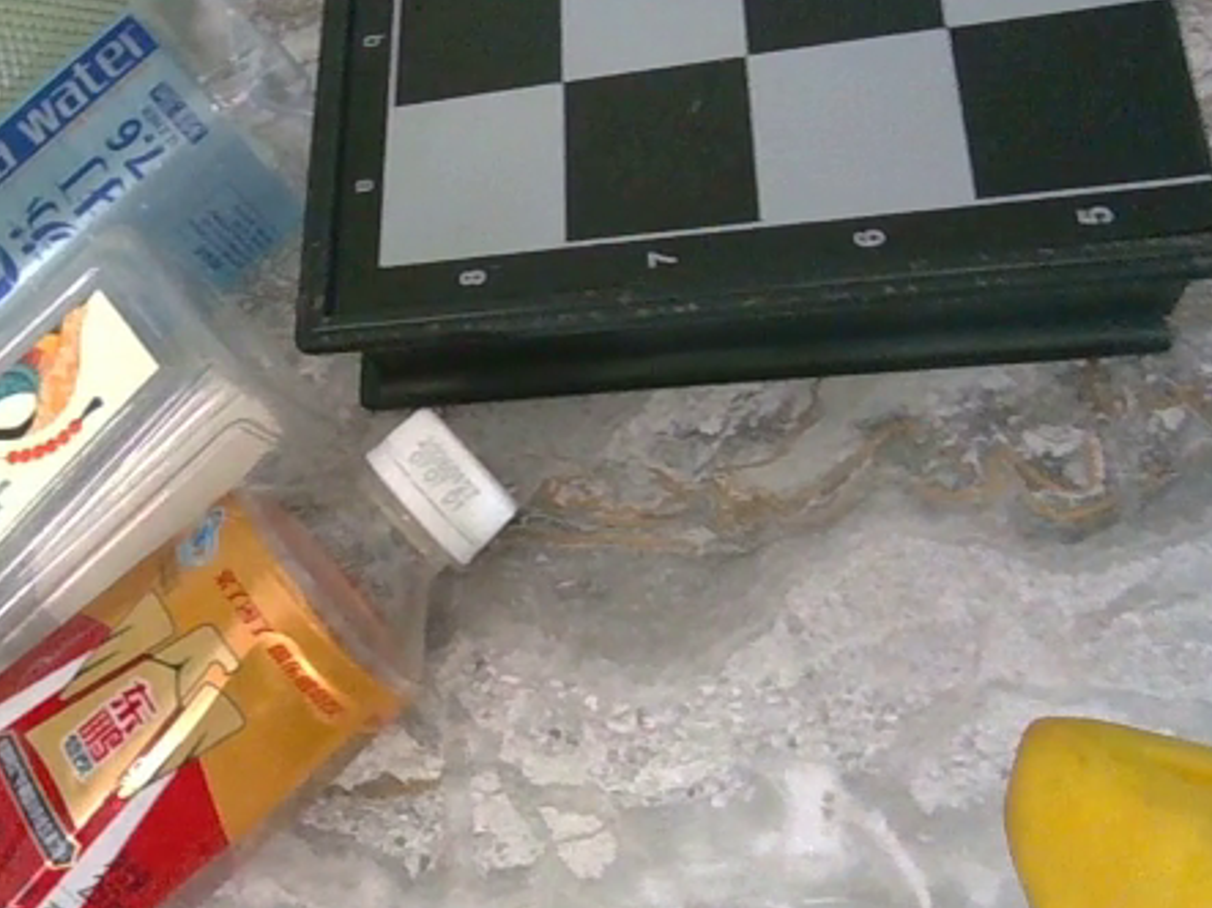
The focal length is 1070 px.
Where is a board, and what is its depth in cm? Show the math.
Pixel: (753, 39)
Edges: (321, 61), (1183, 61)
Span in pixels = 1183 − 321 = 862 px
Actual span ≈ 17.9 cm
Depth = focal length × actual span / span in pixels = 1070 × 17.9 / 862 = 22.2 cm
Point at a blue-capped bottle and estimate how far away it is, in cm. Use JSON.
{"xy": [162, 135], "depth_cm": 24.4}
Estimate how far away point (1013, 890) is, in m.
0.196
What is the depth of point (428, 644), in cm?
24.1
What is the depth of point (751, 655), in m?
0.222
